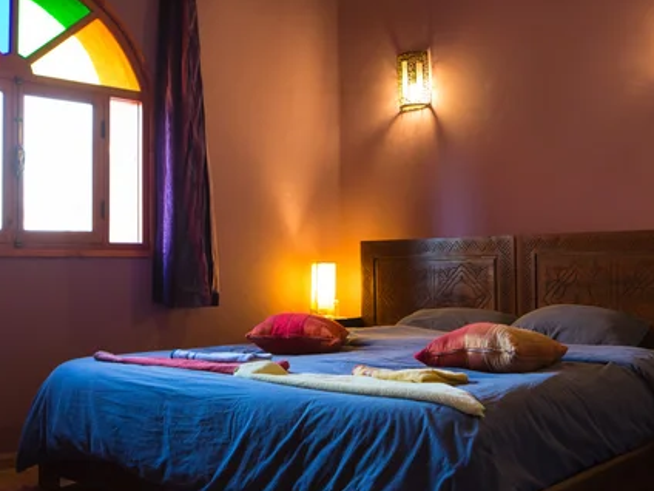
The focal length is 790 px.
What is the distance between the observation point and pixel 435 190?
16.0ft

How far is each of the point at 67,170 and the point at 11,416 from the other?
1.25 meters

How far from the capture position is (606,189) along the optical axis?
4.09 m

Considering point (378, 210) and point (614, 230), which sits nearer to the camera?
point (614, 230)

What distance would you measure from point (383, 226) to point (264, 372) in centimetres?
262

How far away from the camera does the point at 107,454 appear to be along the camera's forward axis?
2.86m

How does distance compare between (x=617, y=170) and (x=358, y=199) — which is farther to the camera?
(x=358, y=199)

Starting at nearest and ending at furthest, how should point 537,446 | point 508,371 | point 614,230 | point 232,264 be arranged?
point 537,446 → point 508,371 → point 614,230 → point 232,264

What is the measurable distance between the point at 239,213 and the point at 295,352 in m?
1.66

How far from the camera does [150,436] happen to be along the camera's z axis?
270 cm

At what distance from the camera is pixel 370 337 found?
3.96m

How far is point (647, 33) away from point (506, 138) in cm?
94

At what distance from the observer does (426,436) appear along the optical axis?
2017 millimetres

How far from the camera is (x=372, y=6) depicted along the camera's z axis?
5302mm

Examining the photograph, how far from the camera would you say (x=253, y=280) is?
496cm

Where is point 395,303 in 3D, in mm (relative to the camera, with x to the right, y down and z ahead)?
(427, 359, 4901)

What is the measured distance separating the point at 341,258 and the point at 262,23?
163 centimetres

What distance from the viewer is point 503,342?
8.86ft

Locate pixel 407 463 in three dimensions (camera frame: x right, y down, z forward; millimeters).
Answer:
(206, 554, 2006)

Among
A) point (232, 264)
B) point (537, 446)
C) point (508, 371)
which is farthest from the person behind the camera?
point (232, 264)

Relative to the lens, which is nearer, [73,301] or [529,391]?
[529,391]

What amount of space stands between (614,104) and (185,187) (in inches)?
92.5

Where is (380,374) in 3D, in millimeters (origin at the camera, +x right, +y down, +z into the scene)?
(173, 417, 2557)
